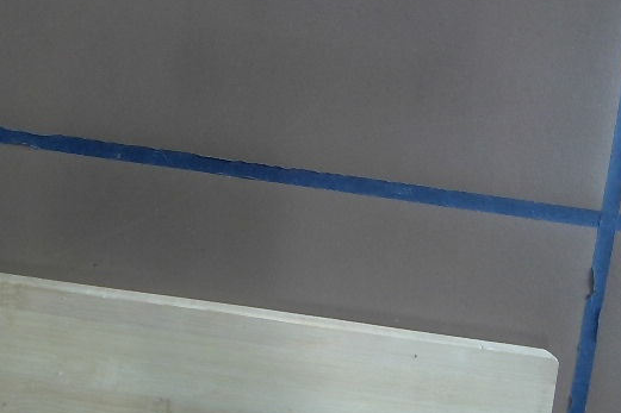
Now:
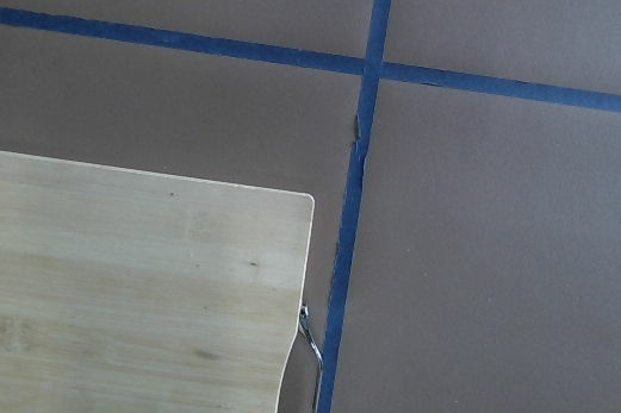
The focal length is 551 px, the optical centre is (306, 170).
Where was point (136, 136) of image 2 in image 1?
[369, 289]
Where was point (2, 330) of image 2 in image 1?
out of view
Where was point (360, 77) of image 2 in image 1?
[596, 230]
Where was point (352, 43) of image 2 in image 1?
[588, 195]
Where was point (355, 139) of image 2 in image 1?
[590, 292]
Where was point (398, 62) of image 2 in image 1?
out of view
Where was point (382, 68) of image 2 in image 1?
[618, 220]
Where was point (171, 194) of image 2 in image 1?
[412, 354]
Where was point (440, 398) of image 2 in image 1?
out of view
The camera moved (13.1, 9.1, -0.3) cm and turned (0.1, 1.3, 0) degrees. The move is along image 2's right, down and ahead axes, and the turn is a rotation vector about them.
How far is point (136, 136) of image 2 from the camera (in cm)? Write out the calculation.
Match in image 1: (369, 289)
Lens distortion: small
With the camera's turn undone = (369, 289) rotated by (-0.1, -1.3, 0) degrees = (356, 290)
Parallax in x = 356 − 136 = 220 px
Pixels from centre = 356 − 306 = 50 px
Depth = (focal length × move right − pixels from centre × move ahead) / parallax = (551 × 13.1 − 50 × (-0.3)) / 220 = (7218.1 − (-15)) / 220 = 7233.1 / 220 = 32.9 cm
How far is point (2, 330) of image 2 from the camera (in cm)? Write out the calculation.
Match in image 1: out of view, so can't triangulate
Estimated depth ≈ 31.3 cm
